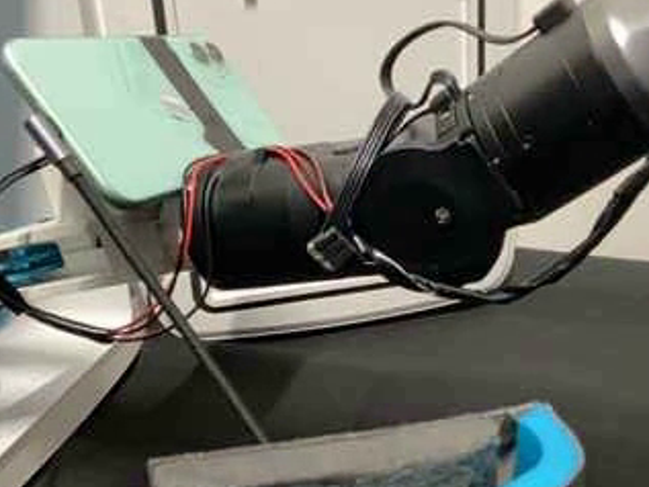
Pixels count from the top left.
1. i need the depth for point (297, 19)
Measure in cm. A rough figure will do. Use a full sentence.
From where the picture was taken, point (297, 19) is about 61 centimeters away.
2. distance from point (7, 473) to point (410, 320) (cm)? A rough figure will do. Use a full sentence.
The distance separating point (7, 473) and point (410, 320) is roughly 31 centimeters.
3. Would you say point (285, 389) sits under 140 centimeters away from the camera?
Yep.
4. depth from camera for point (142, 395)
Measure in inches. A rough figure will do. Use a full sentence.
Looking through the camera, point (142, 395) is about 23 inches away.
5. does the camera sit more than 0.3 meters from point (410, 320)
Yep.
